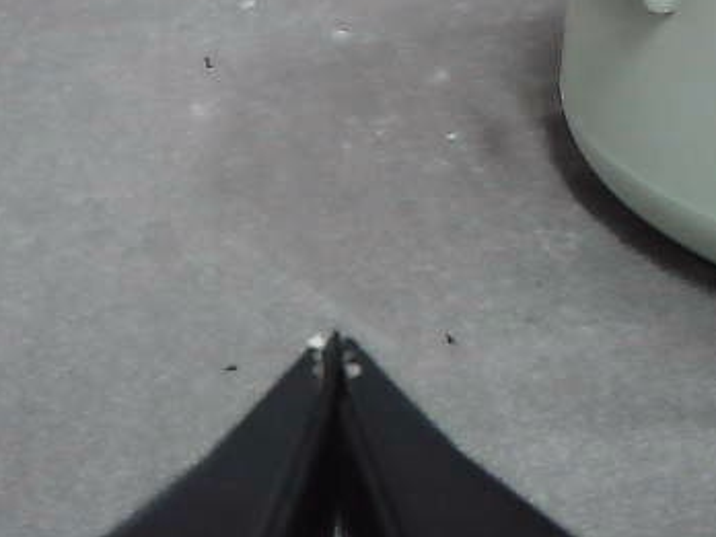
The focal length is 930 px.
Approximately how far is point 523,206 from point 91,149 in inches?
7.97

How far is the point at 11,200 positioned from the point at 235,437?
33.2 cm

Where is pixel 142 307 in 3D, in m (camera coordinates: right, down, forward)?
(-0.077, 0.014, 0.335)

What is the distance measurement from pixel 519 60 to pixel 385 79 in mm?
69

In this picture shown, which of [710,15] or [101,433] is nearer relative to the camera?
[710,15]

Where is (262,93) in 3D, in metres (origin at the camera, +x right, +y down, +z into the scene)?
(-0.049, -0.089, 0.467)

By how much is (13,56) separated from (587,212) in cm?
34.7

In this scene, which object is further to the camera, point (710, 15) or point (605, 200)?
point (605, 200)

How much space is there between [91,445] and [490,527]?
0.734 feet

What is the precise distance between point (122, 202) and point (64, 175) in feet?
0.13

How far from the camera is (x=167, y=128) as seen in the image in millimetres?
443

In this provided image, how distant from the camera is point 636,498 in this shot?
0.846 feet

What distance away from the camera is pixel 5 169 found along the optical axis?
16.64 inches

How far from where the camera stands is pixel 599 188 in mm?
375

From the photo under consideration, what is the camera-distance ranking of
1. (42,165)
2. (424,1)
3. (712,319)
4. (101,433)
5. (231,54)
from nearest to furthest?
(101,433), (712,319), (42,165), (231,54), (424,1)

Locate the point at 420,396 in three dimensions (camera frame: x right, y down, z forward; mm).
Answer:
(19, 39, 292)

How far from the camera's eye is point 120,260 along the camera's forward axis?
0.36 metres

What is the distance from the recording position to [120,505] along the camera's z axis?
0.878 feet

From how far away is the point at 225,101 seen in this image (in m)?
0.46

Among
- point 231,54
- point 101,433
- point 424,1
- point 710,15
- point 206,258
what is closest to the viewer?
point 710,15

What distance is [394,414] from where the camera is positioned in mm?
107

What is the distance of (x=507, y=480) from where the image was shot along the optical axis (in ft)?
0.87

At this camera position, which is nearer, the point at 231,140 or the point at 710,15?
the point at 710,15
